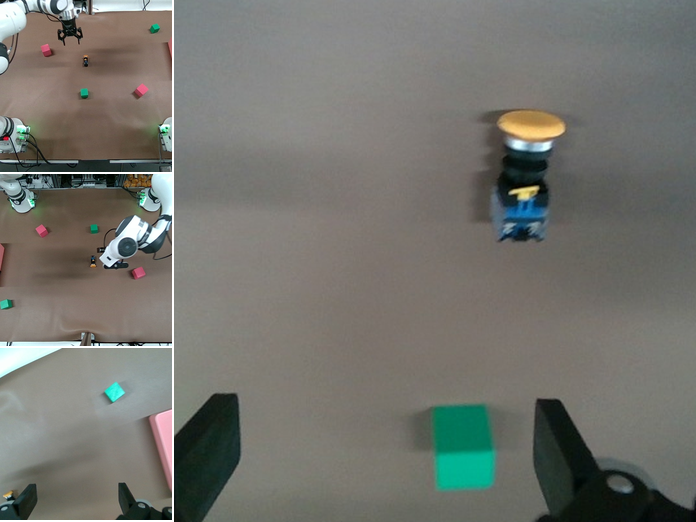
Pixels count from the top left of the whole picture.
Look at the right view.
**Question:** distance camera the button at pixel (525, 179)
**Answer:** around 30.9 cm

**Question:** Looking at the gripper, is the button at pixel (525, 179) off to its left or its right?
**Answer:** right

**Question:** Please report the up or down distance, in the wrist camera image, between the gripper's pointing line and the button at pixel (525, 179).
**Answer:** 8.4 cm up

